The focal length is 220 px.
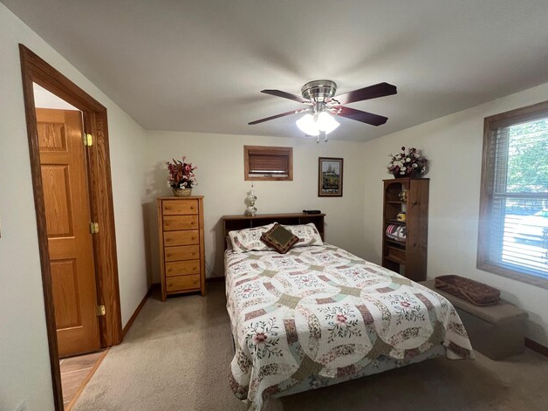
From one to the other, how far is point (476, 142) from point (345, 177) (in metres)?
1.86

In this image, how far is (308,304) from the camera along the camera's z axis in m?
1.53

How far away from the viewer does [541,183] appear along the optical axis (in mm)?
1963

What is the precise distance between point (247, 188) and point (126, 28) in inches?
97.2

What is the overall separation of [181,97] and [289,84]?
3.33ft

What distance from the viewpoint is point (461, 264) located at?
8.41ft

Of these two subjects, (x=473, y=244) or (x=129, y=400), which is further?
(x=473, y=244)

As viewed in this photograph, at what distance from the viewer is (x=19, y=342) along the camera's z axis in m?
1.07

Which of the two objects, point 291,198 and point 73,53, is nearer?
point 73,53

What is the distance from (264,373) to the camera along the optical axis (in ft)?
4.06

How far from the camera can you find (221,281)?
3.47m

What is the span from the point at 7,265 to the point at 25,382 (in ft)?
1.99

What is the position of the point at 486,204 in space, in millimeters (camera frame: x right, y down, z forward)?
(2218, -8, 2304)

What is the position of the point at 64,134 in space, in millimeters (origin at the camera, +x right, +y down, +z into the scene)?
(-1724, -580, 1819)

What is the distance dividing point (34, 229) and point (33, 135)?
51cm

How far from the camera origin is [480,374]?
1.70 m

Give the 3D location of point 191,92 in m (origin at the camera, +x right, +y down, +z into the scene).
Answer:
(-0.73, -1.00, 1.98)

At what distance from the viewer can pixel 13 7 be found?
1.07m

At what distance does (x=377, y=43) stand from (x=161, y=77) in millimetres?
1531

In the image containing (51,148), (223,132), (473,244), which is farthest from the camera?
(223,132)

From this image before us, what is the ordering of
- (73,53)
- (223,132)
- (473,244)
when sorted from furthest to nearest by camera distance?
(223,132) → (473,244) → (73,53)

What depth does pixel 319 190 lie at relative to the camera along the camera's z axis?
12.7ft

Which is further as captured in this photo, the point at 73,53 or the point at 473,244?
the point at 473,244
